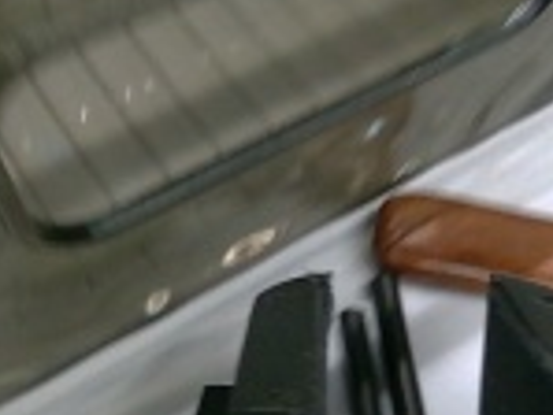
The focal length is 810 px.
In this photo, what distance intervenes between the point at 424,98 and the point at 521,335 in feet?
0.165

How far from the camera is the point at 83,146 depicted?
9.0 cm

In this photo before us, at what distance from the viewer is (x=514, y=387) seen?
0.086 meters

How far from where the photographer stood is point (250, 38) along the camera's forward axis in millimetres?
93

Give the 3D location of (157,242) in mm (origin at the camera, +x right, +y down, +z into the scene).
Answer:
(-16, 5, 114)

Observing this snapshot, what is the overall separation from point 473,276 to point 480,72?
0.109 feet

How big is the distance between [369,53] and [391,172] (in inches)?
1.34

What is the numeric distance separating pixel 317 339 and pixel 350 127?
43 millimetres

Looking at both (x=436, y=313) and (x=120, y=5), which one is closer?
(x=120, y=5)

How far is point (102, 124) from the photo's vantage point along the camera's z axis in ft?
0.294

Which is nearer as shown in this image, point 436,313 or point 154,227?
point 154,227

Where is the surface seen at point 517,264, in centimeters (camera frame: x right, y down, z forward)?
(4.1, 1.0, 13.3)

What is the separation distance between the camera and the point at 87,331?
12.1 centimetres

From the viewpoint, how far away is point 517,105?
0.147 m

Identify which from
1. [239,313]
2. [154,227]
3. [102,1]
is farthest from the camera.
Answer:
[239,313]

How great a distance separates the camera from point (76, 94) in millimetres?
85

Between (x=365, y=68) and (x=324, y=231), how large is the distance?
0.125 ft

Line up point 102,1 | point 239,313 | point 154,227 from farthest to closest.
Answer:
1. point 239,313
2. point 154,227
3. point 102,1

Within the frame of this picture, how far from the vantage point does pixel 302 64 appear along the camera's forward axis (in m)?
0.102

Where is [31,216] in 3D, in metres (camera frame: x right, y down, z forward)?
(-0.028, 0.001, 0.094)

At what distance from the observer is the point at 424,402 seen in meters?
0.126

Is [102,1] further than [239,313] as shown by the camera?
No

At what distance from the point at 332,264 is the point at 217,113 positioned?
0.155ft
